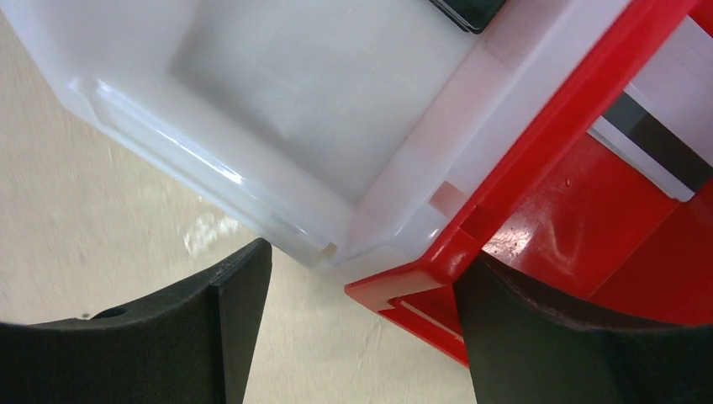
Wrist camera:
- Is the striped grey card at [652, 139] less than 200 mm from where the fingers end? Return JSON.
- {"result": true}
